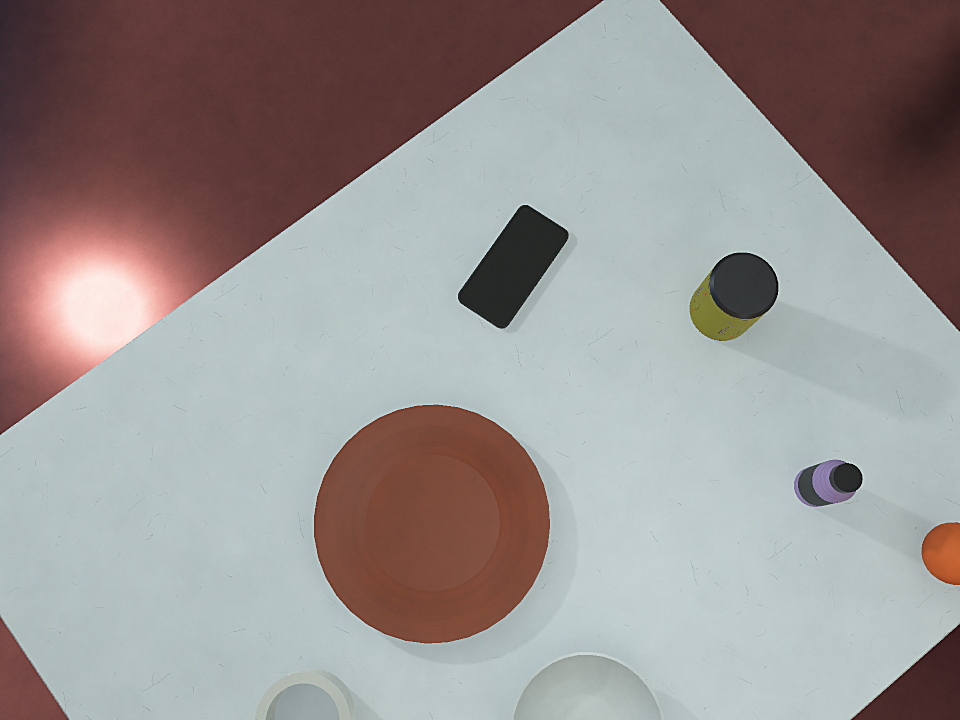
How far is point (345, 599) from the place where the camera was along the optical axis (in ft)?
3.606

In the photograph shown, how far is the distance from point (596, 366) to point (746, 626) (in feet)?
1.083

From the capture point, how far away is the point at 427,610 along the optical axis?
43.56 inches

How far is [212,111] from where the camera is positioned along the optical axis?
7.099 feet

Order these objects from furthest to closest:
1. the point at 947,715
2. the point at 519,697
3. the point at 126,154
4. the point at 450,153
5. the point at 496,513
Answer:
the point at 126,154, the point at 947,715, the point at 450,153, the point at 496,513, the point at 519,697

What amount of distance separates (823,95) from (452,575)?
1534mm

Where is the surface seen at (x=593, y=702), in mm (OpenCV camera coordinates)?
(122, 368, 1094)

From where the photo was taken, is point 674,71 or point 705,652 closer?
point 705,652

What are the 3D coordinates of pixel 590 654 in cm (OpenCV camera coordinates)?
(11.7, 31.1, 107.7)

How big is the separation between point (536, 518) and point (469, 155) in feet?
1.446

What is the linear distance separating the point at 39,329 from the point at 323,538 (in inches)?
47.93

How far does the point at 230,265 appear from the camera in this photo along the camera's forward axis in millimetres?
2093

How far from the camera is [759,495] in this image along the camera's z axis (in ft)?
3.758

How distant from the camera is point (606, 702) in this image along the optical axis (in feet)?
3.589

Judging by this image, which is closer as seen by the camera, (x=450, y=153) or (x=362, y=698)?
(x=362, y=698)

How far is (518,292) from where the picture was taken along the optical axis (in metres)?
1.185

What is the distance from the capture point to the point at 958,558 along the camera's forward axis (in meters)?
1.069
